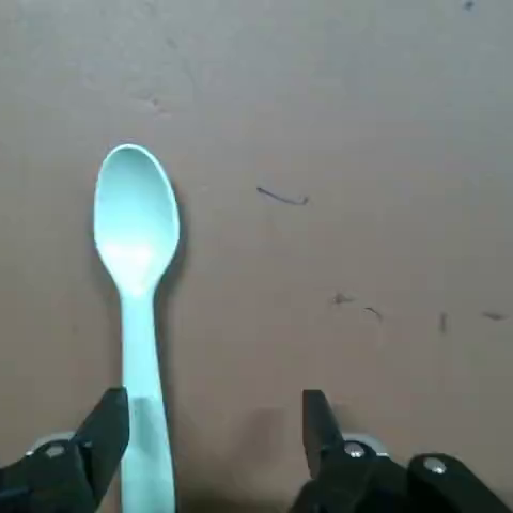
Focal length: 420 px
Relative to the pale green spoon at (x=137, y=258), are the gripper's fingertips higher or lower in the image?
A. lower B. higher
A
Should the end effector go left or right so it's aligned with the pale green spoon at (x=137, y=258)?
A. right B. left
B
